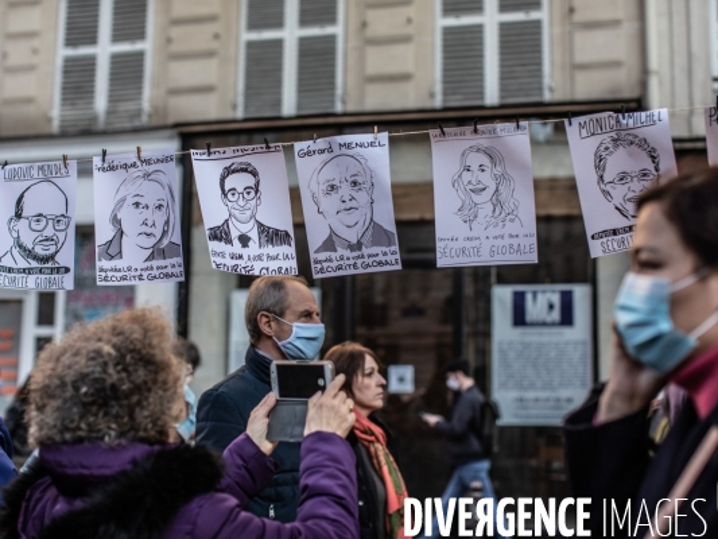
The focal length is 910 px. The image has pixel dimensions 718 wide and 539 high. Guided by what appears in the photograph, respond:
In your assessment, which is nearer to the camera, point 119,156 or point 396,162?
point 119,156

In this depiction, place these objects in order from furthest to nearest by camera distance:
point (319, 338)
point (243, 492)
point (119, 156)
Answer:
point (119, 156) → point (319, 338) → point (243, 492)

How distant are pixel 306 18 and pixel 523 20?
8.50 feet

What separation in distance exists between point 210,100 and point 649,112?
765cm

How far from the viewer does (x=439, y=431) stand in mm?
9900

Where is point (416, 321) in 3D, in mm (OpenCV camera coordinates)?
(666, 596, 10421)

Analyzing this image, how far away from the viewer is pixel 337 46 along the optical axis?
35.5 ft

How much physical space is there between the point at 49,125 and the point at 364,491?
9064 millimetres

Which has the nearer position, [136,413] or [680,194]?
[680,194]

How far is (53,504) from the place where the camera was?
7.24ft

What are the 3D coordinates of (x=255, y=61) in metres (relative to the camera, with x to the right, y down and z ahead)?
(-1.27, -2.54, 11.05)

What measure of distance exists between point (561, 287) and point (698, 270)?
332 inches

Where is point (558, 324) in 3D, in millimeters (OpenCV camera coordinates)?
(2196, 601, 9998)

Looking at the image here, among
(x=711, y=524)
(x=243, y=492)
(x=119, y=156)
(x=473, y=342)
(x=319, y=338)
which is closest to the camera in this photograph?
(x=711, y=524)

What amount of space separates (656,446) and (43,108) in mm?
10800

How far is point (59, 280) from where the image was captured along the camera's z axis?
15.9 ft

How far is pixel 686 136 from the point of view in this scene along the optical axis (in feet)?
31.8

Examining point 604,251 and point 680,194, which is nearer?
point 680,194

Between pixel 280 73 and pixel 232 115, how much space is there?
777 millimetres

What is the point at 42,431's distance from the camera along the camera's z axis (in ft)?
7.26

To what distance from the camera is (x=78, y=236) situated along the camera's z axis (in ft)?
36.9

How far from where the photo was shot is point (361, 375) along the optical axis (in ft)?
14.8

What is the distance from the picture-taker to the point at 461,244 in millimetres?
4403
